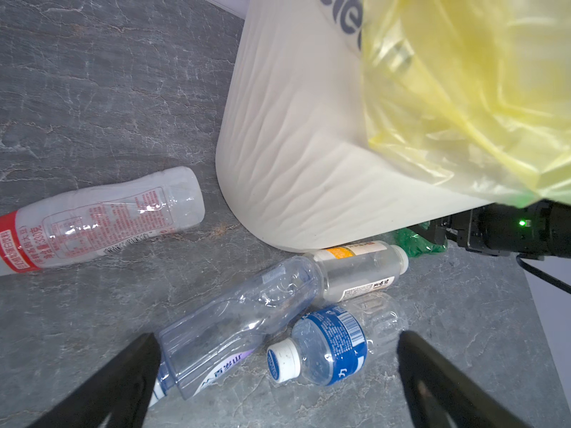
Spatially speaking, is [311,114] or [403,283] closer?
[311,114]

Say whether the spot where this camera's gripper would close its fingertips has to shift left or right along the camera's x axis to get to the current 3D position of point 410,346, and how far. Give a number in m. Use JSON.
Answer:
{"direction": "right", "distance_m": 0.050}

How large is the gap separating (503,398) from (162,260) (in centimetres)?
55.0

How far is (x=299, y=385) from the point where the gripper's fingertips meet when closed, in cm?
21.3

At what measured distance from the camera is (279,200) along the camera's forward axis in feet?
0.672

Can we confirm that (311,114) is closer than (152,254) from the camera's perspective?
Yes

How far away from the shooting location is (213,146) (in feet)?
1.013

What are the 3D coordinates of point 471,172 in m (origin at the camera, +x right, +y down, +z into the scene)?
(0.073, -0.015, 0.098)

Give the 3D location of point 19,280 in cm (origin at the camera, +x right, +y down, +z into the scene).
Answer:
(-22.1, 5.2, 18.8)

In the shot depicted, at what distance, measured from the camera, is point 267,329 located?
0.732 feet

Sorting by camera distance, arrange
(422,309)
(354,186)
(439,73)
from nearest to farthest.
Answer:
(439,73) → (354,186) → (422,309)

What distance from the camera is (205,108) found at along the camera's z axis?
32.1cm

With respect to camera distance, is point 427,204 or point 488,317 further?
point 488,317

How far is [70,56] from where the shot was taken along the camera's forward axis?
0.856ft

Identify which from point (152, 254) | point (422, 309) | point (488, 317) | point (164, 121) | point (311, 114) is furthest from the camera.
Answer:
point (488, 317)

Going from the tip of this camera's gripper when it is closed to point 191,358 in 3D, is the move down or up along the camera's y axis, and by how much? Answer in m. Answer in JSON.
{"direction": "down", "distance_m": 0.055}

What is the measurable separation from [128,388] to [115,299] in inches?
6.76

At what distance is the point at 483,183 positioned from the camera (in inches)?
3.91

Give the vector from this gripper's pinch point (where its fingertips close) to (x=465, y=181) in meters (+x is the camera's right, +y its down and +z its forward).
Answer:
(0.080, -0.062, 0.009)

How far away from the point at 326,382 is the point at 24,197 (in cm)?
31.9

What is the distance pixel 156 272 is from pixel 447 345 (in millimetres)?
427

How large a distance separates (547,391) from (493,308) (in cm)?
16.5

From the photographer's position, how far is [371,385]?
0.306m

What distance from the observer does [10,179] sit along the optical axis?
20.5 cm

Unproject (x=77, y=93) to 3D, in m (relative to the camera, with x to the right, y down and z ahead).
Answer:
(-0.231, -0.125, 0.252)

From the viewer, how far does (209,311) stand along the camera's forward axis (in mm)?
208

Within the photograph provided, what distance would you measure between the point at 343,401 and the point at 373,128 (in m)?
0.297
